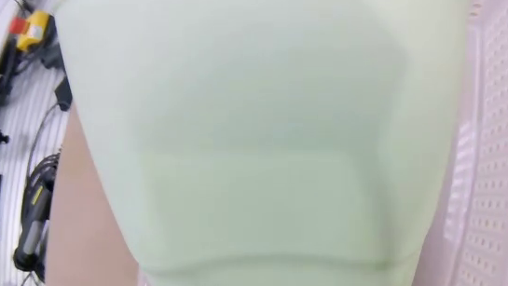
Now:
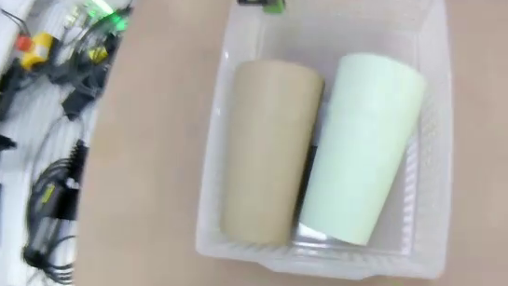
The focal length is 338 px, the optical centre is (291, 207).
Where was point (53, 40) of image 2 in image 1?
[48, 18]
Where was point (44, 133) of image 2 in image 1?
[39, 122]
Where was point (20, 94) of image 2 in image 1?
[19, 78]
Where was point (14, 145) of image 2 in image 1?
[6, 140]
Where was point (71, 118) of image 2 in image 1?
[63, 109]
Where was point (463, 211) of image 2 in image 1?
out of view
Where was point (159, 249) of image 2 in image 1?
out of view
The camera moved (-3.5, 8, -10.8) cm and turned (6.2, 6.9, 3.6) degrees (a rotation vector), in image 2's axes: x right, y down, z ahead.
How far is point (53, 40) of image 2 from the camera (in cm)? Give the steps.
Match in image 1: (48, 18)
Lens distortion: too large to triangulate
Depth ≈ 58.9 cm
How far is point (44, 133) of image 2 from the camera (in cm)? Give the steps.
Match in image 1: (39, 122)
Lens distortion: too large to triangulate
Depth ≈ 58.8 cm
